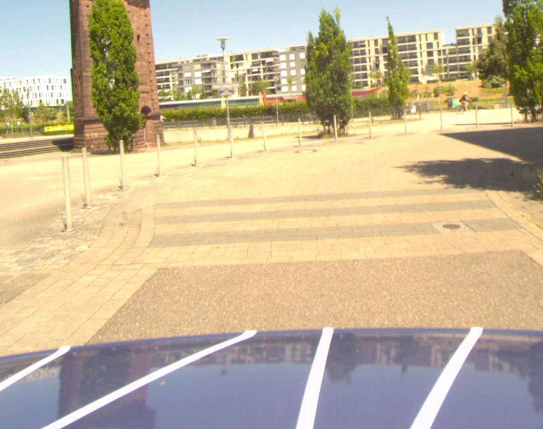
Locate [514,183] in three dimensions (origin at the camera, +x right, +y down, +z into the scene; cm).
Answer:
(461, -53, 782)

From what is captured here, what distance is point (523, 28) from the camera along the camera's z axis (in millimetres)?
16482

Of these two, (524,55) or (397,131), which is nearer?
(524,55)

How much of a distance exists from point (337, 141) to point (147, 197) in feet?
31.8

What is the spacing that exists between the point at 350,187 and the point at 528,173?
145 inches

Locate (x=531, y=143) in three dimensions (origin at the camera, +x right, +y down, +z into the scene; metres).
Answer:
(7.94, -2.03, 12.27)

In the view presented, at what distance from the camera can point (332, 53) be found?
16.6 m

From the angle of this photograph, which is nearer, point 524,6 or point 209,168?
point 209,168

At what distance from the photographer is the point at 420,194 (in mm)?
7428

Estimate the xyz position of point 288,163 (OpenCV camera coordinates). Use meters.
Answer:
(0.57, -1.38, 12.14)

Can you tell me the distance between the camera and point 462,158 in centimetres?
1083

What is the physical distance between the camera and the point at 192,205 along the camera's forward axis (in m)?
7.94

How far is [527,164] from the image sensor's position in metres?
9.39

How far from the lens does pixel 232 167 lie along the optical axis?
40.6 ft

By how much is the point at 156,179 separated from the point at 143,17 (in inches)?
1030

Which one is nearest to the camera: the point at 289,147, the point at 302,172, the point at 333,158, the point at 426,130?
the point at 302,172

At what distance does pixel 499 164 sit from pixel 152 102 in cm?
2876

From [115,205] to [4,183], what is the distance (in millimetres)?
6000

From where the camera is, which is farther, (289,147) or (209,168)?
(289,147)

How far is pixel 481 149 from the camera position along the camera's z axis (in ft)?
39.2

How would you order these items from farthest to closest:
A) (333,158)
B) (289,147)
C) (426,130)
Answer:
(426,130) > (289,147) > (333,158)

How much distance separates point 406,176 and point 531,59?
12.8m

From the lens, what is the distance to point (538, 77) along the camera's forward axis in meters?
16.7
